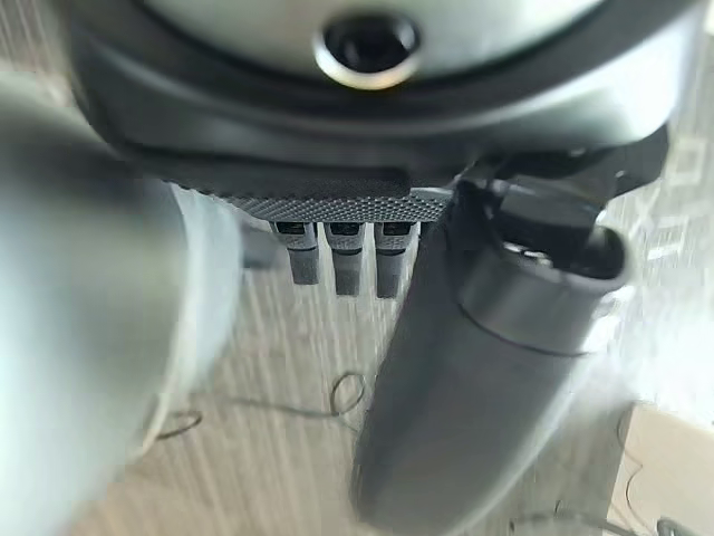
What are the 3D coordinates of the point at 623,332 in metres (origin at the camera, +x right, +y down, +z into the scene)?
(0.666, 0.136, 0.905)

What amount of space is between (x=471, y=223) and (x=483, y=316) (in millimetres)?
17

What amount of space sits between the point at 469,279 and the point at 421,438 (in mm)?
41

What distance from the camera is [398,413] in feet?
0.27

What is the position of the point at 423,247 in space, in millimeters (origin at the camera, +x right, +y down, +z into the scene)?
(11, -7, 73)

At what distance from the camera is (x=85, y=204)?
9.4 cm

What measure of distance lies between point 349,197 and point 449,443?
6.0cm

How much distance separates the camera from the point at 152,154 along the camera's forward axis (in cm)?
5.6

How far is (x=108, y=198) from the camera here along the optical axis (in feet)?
0.33

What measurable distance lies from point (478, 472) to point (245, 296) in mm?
636

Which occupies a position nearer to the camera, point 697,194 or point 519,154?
point 519,154

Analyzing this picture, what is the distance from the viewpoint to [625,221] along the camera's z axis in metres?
0.84

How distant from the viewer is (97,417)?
99mm

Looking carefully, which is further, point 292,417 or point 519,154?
point 292,417

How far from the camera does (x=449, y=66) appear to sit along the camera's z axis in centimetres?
4.4

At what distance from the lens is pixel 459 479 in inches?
3.26

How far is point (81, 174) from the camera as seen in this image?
9.6 cm

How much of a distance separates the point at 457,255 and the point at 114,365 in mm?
106

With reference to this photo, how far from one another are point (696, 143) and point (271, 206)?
47.31 inches

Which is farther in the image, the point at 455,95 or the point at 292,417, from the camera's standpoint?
the point at 292,417

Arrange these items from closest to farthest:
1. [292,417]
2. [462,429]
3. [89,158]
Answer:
[462,429], [89,158], [292,417]

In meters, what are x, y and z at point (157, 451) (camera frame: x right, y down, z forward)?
(-0.421, 0.334, 0.668)

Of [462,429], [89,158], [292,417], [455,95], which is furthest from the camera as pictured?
[292,417]
